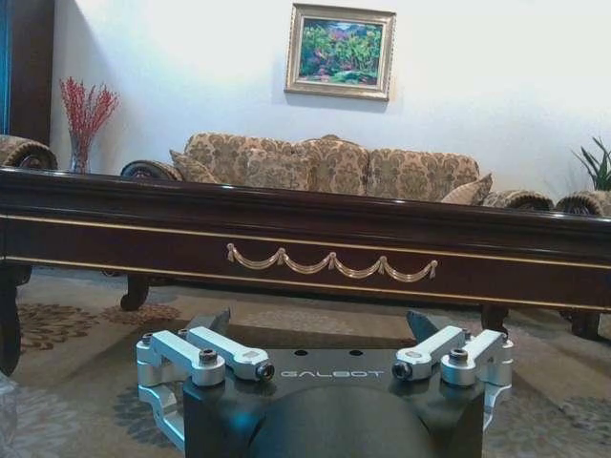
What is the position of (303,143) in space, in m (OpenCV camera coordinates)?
(0.017, -0.621, 2.643)

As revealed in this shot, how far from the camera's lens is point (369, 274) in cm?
81.2

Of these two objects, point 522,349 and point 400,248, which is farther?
point 522,349

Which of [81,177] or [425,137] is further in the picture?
[425,137]

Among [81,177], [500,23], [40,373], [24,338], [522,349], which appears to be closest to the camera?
[81,177]

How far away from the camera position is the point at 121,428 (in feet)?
2.476

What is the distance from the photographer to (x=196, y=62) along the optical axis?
9.325ft

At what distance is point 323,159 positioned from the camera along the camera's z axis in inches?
101.36

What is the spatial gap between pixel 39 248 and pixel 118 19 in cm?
273.3

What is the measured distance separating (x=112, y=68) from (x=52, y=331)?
235.7 cm

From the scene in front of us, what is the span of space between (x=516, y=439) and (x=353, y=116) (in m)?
2.427

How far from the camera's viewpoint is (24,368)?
3.172 ft

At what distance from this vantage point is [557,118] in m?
2.816

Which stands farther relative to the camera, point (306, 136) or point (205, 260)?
point (306, 136)

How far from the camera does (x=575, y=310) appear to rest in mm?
812

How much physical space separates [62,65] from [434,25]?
112.69 inches

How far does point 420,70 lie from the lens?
2817 mm

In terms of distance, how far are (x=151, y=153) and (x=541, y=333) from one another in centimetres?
276.2

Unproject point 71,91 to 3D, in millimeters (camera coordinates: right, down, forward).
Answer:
(-1627, -996, 2629)

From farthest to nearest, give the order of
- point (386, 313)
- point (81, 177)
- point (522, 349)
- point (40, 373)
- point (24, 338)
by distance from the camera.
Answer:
1. point (386, 313)
2. point (522, 349)
3. point (24, 338)
4. point (40, 373)
5. point (81, 177)

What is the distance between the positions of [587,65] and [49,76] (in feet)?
13.354

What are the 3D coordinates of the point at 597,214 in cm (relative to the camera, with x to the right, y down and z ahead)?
(130.0, -7.6, 162.5)

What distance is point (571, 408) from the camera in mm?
994
